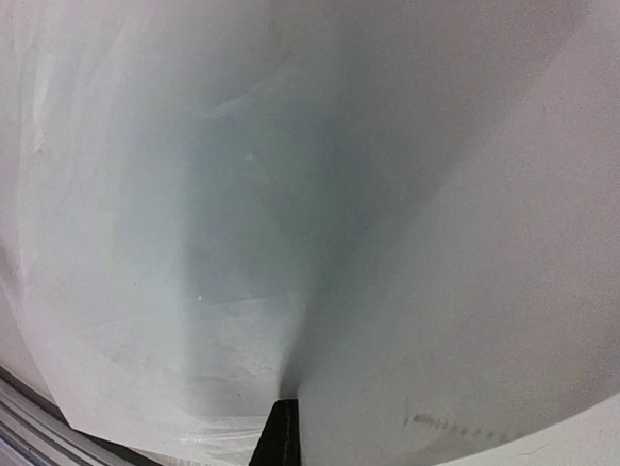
camera to the surface at (483, 160) distance pls
I need it in centimeters. Return JSON. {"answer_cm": 9.9}
Give me the depth of the surface at (65, 354). I need it in centimeters. Return JSON. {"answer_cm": 14.9}
Guess how far the surface at (457, 460) is from the lens. I need it in centimeters. Return JSON. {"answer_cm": 12.9}
What is the distance between the camera and the surface at (388, 172) in centimeters? Return JSON. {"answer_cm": 10.5}
Compute the norm of the vector from the surface at (457, 460) to the surface at (396, 282). I need it in centimeters. Return JSON. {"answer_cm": 9.3}
distance camera the surface at (277, 339)
I need it in centimeters. Return JSON. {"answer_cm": 12.1}
please estimate depth for the surface at (396, 282)
I need it in centimeters. Return JSON. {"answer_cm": 11.0}
